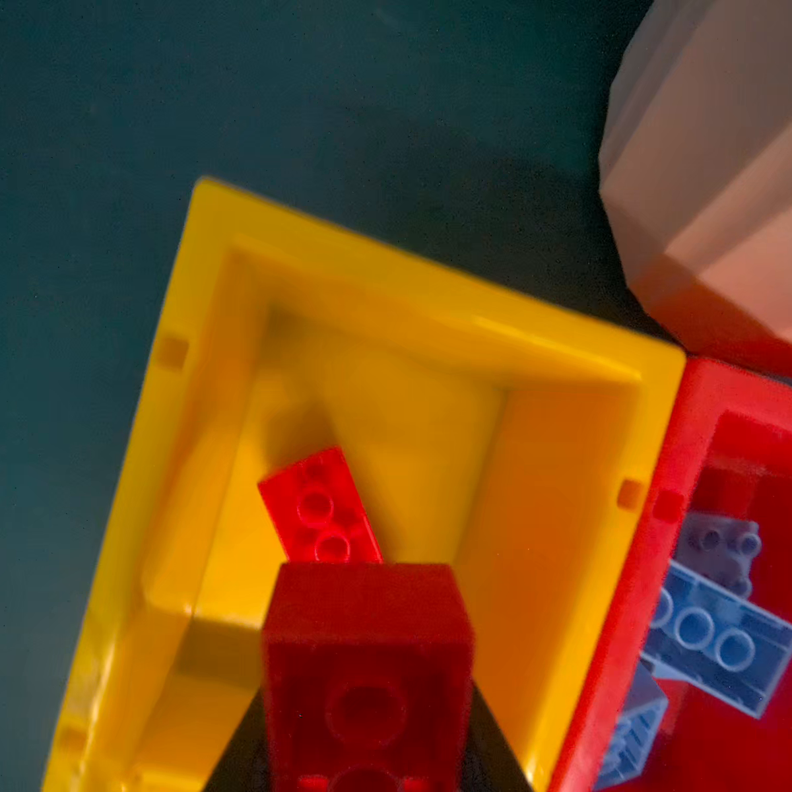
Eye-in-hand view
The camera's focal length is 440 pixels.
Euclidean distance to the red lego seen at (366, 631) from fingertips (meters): 0.039
